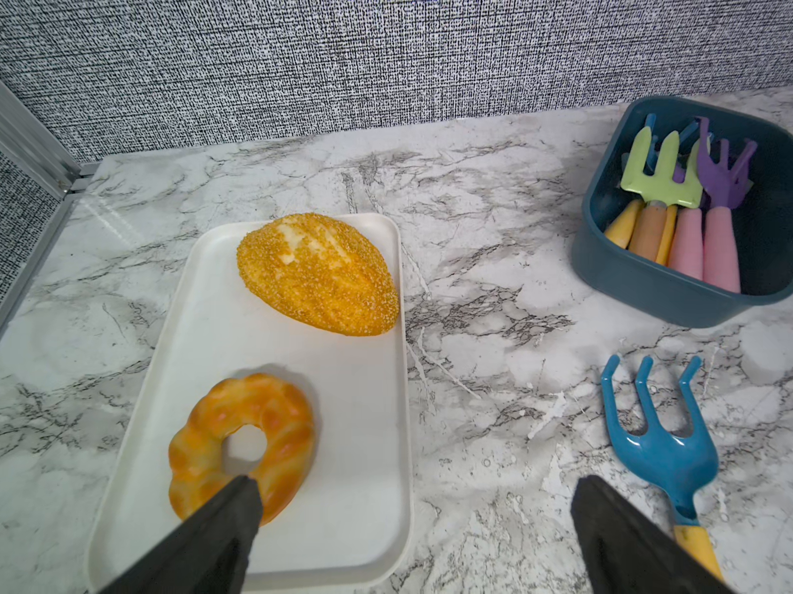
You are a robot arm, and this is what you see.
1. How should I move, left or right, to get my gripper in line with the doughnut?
Left
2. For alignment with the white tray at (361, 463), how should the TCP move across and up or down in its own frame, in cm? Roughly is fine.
Left: 4 centimetres; down: 12 centimetres
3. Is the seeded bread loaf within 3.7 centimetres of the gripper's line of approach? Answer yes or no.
No
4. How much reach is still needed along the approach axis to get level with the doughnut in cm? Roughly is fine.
12 centimetres
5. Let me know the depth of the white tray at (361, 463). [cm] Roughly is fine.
25 centimetres
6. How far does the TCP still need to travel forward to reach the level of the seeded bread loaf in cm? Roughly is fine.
19 centimetres
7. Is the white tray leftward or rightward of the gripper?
Left
